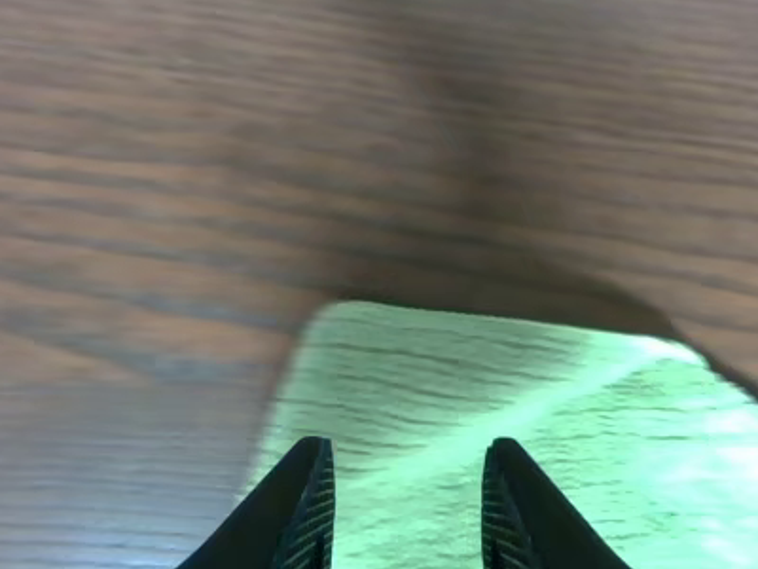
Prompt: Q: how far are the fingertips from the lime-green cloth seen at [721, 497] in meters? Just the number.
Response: 0.147

